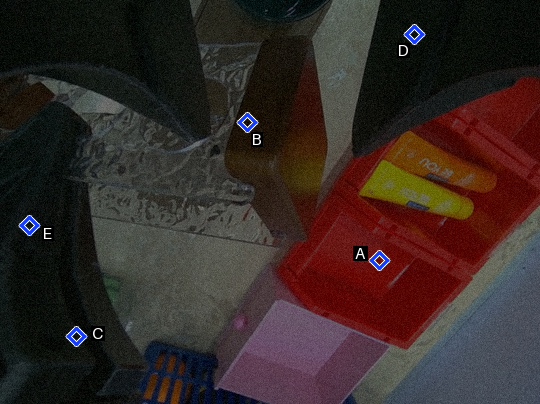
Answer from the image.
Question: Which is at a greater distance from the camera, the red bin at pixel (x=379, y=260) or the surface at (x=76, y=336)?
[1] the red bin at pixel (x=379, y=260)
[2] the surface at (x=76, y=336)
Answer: [1]

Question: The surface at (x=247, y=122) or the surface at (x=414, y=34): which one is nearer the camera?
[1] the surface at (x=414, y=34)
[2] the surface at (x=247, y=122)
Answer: [1]

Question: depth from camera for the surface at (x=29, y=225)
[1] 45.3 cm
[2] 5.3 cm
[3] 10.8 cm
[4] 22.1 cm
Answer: [3]

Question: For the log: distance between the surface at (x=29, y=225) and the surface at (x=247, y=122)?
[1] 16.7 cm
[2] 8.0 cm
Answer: [2]

